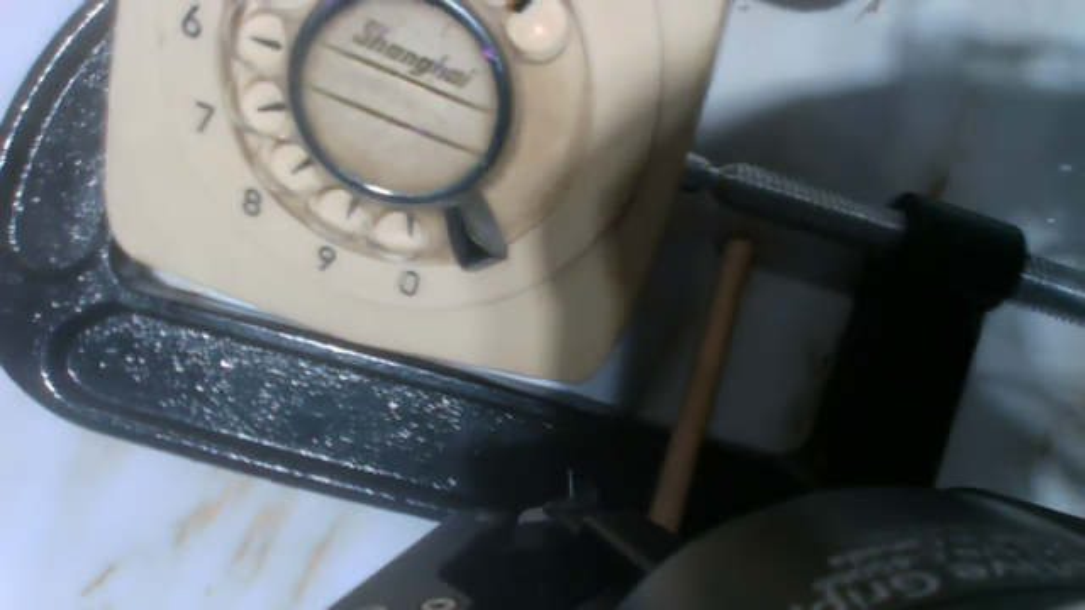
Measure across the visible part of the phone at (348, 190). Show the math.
Physical size ≈ 13.8 cm
Endpoints: (105, 190), (675, 190)
Apparent size = 675 − 105 = 570 px
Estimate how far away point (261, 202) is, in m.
0.18
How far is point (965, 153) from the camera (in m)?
0.26
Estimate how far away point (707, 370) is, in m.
0.24
